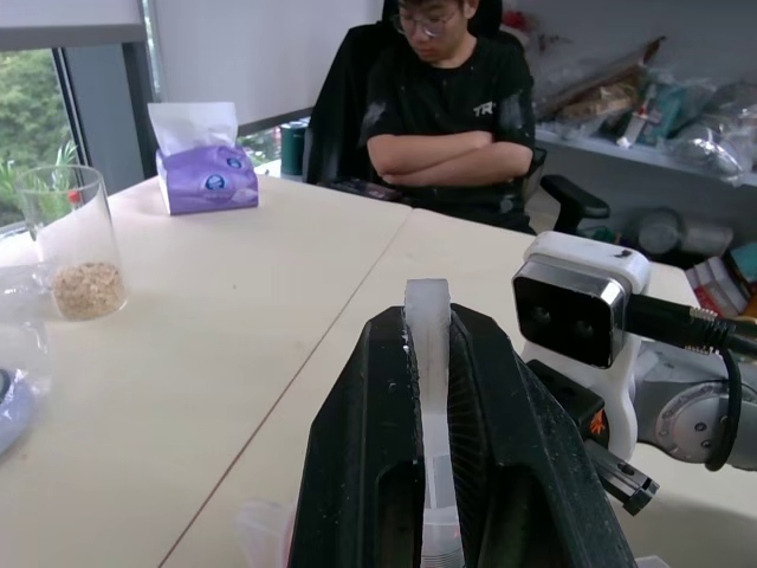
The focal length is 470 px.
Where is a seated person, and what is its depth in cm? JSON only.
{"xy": [454, 105], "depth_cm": 110.8}
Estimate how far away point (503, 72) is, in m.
1.11
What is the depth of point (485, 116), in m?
1.11
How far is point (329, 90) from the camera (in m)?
1.22
